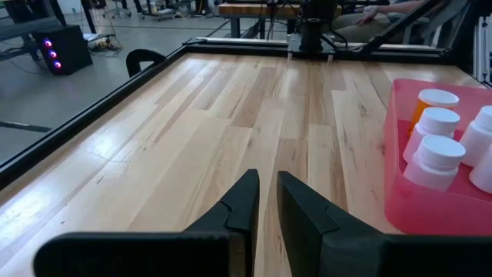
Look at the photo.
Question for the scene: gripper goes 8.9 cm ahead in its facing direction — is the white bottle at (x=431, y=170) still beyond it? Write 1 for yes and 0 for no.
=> 1
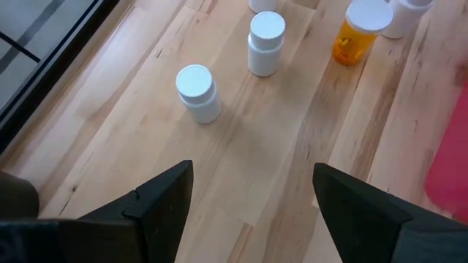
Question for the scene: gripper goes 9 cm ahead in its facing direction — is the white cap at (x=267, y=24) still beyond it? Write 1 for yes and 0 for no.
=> 1
